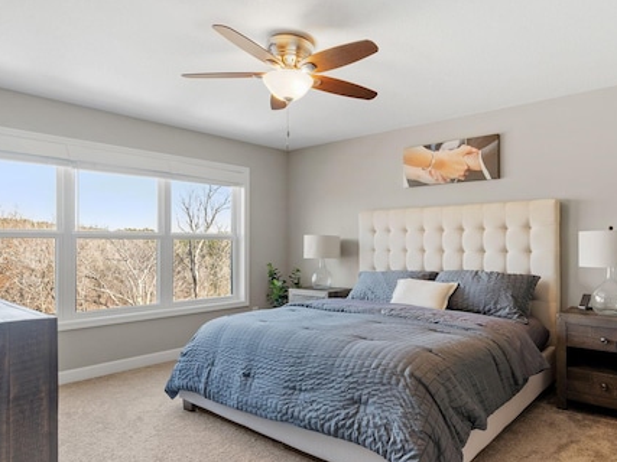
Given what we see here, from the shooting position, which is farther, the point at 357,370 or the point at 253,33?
the point at 253,33

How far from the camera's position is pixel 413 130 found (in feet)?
14.2

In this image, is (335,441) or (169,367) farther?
(169,367)

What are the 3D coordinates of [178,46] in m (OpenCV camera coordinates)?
(-0.77, -1.12, 2.80)

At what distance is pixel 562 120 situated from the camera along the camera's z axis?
334 cm

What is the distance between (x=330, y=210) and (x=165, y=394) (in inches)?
103

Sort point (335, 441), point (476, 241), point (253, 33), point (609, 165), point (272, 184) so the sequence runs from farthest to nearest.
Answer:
1. point (272, 184)
2. point (476, 241)
3. point (609, 165)
4. point (253, 33)
5. point (335, 441)

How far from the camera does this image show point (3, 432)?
0.77 m

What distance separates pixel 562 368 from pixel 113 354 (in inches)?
151

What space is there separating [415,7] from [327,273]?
11.0ft

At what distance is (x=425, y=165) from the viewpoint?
421 centimetres

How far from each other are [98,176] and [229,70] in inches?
73.5

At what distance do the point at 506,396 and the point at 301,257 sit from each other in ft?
11.4

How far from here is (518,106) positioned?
3589 mm

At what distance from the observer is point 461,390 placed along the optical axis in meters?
2.01

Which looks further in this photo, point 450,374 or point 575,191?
point 575,191

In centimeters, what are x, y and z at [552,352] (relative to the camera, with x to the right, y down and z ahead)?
(187, 94, 309)

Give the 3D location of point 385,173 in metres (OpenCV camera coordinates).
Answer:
(0.83, -0.60, 4.58)

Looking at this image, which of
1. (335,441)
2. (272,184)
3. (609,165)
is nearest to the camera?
(335,441)

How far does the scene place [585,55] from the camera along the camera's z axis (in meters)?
2.61

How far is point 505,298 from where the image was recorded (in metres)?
3.11

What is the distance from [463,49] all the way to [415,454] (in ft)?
7.54

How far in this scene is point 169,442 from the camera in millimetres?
2687
